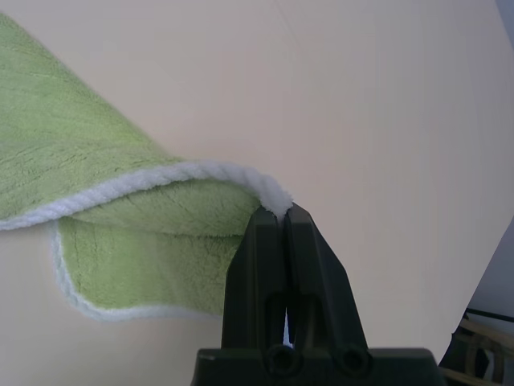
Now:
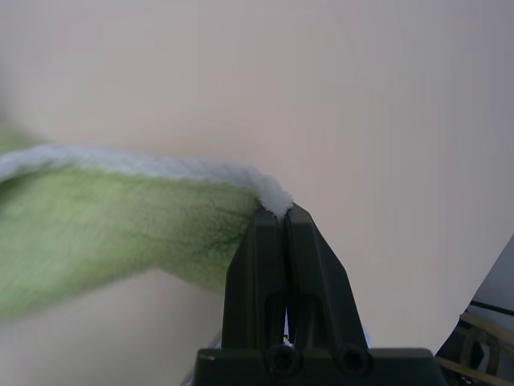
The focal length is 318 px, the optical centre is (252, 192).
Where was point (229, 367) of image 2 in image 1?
on the gripper
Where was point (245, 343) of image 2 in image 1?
on the gripper
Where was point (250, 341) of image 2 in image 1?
on the gripper
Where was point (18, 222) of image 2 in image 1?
out of view
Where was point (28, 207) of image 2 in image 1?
out of view
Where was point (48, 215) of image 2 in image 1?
out of view
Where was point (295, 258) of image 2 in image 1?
on the gripper
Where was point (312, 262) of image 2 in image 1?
on the gripper
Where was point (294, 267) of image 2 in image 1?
on the gripper
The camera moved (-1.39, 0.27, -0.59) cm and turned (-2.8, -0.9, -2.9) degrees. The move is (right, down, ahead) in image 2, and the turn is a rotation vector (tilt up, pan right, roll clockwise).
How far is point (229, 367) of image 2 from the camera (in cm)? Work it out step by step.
Match in image 1: it moves with the camera, so can't triangulate
Depth ~ 6.1 cm
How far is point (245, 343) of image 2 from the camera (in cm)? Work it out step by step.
Match in image 1: it moves with the camera, so can't triangulate
Depth ~ 7.0 cm
